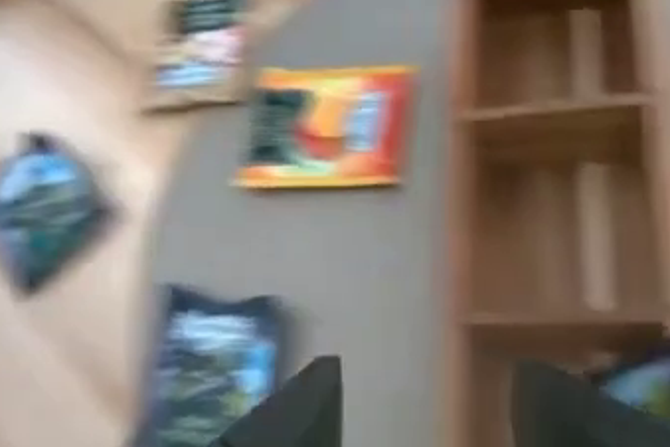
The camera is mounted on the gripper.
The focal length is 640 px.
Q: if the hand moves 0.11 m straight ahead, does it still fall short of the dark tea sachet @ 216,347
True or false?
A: True.
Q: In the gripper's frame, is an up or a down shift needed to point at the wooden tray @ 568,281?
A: down
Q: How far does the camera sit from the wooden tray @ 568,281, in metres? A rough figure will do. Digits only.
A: 0.24
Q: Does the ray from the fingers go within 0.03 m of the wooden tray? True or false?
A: False.
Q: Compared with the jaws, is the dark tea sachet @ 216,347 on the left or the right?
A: left
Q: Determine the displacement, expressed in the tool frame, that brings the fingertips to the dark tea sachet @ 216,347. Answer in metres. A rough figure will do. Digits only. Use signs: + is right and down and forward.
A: [-0.08, 0.07, 0.15]
